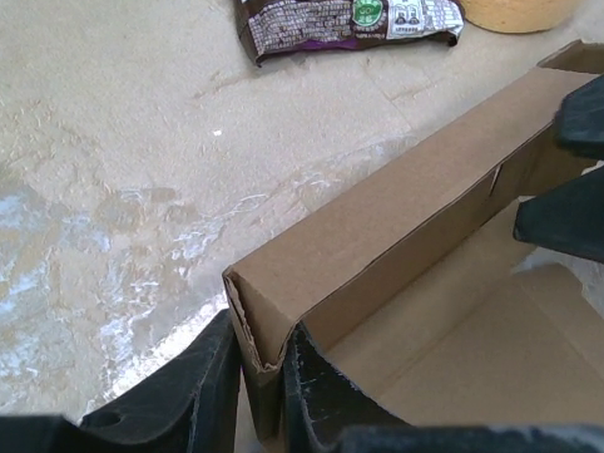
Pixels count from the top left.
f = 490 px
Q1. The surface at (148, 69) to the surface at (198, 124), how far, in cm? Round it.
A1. 4 cm

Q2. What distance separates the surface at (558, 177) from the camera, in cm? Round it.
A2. 23 cm

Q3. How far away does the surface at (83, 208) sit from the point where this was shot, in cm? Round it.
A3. 19 cm

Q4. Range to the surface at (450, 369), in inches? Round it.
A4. 8 in

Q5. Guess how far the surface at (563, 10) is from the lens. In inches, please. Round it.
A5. 11 in

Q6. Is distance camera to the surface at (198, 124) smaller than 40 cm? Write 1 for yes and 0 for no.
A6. 1

